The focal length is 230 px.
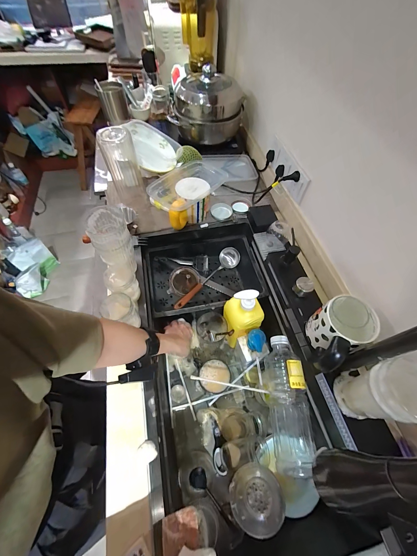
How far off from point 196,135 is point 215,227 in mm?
373

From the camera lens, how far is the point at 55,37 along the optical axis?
150.2cm

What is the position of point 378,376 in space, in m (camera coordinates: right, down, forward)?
(0.257, 0.149, 0.348)

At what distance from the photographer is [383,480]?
0.20 m

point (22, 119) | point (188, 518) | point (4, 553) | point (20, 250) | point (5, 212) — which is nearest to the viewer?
point (4, 553)

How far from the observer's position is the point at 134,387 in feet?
1.56

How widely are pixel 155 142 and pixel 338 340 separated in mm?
738

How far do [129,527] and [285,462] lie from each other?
0.28 metres

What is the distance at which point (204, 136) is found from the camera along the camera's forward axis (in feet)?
2.68

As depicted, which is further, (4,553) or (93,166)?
(93,166)

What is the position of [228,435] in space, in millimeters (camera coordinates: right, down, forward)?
(54, 417, 611)

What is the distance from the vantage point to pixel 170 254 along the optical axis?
0.74 metres

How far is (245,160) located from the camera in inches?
33.31

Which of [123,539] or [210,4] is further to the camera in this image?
[210,4]

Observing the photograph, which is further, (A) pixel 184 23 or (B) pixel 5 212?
(B) pixel 5 212

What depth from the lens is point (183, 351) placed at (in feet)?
1.66

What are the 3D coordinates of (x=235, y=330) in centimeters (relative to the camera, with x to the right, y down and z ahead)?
(6.5, 12.7, 56.2)

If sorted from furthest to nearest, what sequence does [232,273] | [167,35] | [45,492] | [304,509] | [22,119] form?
[22,119] → [167,35] → [232,273] → [304,509] → [45,492]

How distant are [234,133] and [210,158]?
0.14 meters

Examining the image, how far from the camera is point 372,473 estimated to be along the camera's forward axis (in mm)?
205

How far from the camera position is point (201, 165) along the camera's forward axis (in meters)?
0.70

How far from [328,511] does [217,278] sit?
0.60 m

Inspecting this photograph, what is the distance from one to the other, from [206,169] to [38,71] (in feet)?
5.96
